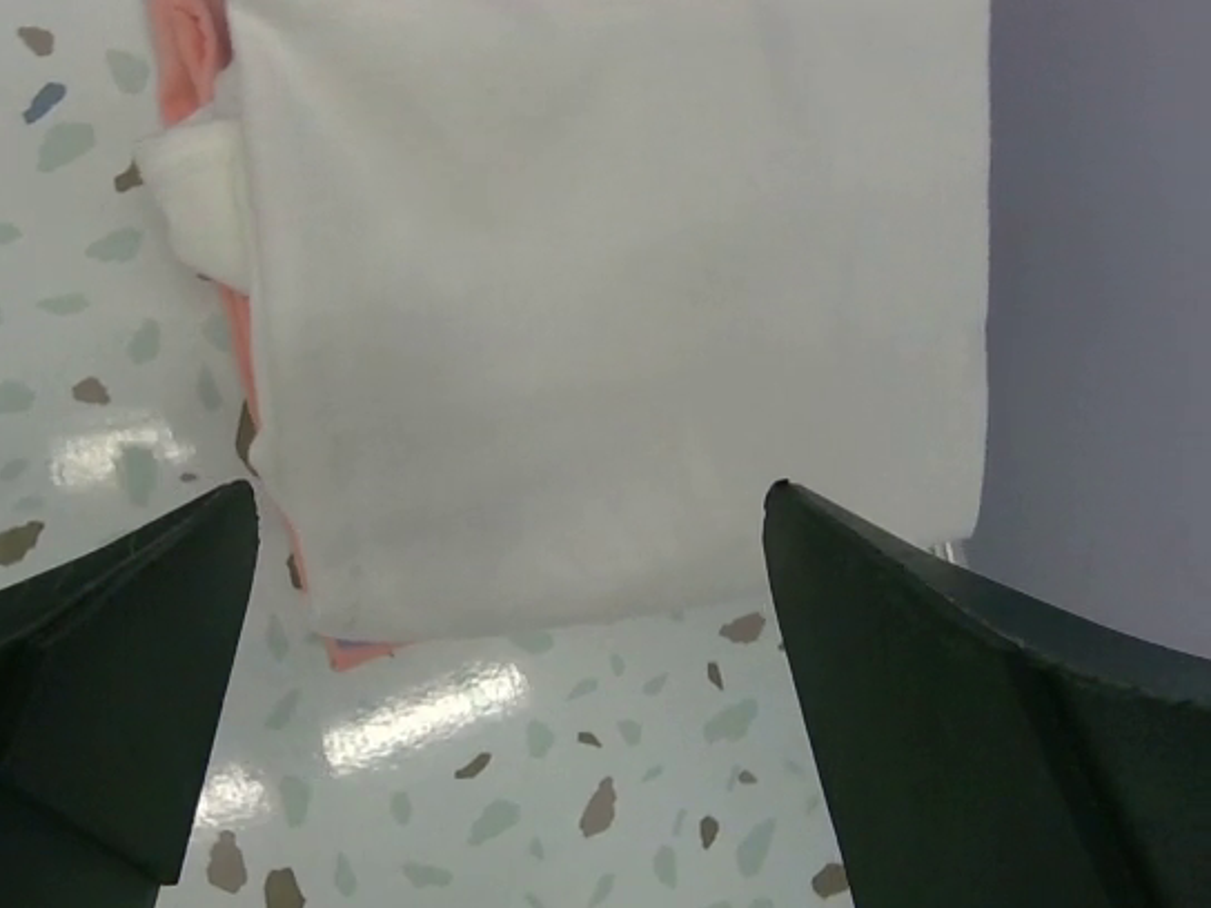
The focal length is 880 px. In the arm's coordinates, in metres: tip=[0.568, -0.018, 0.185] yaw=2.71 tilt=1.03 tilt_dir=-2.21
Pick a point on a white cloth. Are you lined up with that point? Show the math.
White cloth: pixel (619, 252)
Spot straight below the gripper: (406, 505)
Error right in the image: about 0.062 m
Error up in the image: about 0.074 m
Image right, in the arm's axes = (cos(yaw), sin(yaw)) = (cos(2.71), sin(2.71)) = (-0.908, 0.418)
Image up, in the arm's axes = (-sin(yaw), cos(yaw)) = (-0.418, -0.908)
Move = error right * image right + error up * image up = 0.062 * (-0.908, 0.418) + 0.074 * (-0.418, -0.908) = (-0.087, -0.041) m
Target = tip + move = (0.568, -0.018) + (-0.087, -0.041) = (0.481, -0.059) m
Distance to move = sqrt((-0.087)^2 + (-0.041)^2) = 0.096 m
Lined up (within 0.02 m)? 0.096 >= 0.02, so no
